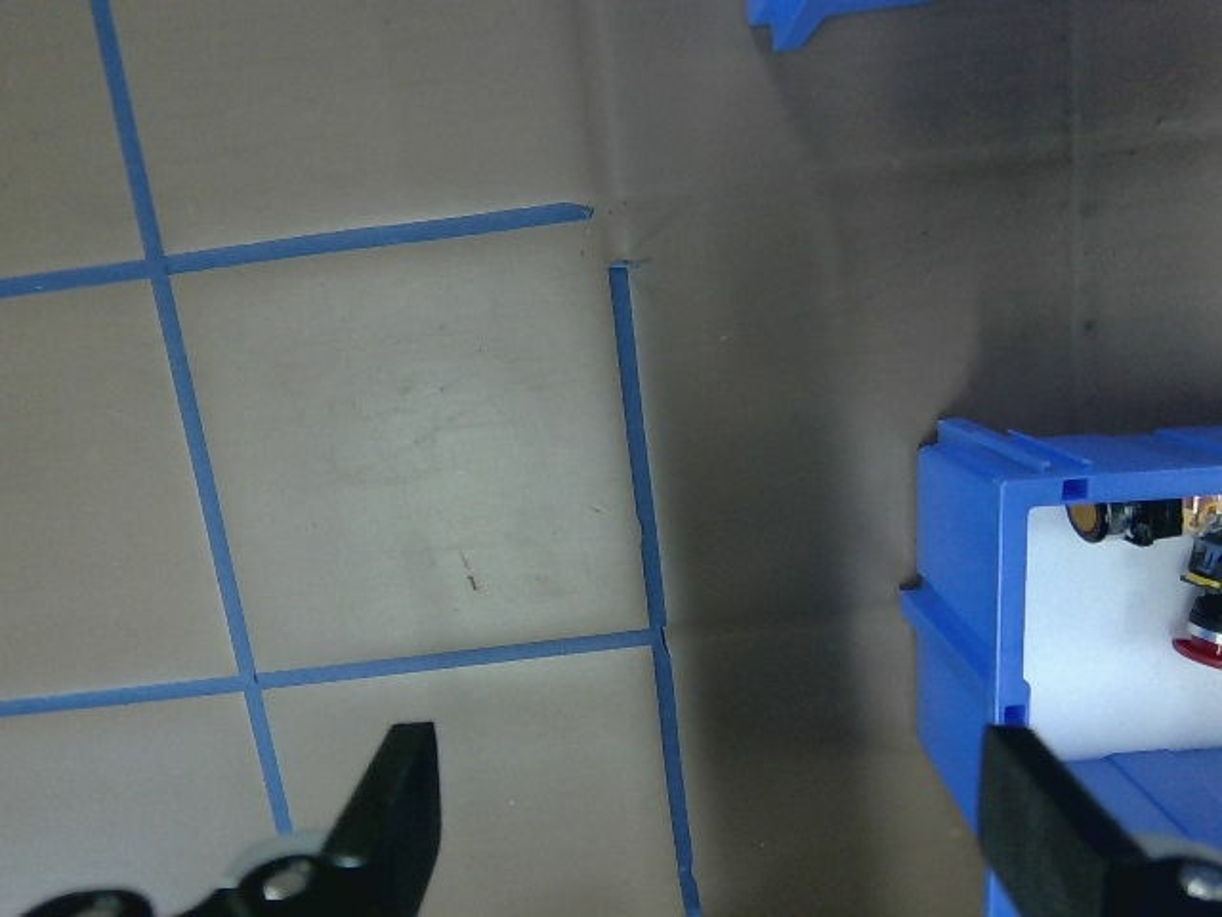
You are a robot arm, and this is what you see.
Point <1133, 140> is 0 inches above the tabletop.
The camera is 19 inches above the tabletop.
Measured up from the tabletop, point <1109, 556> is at 1 inch.
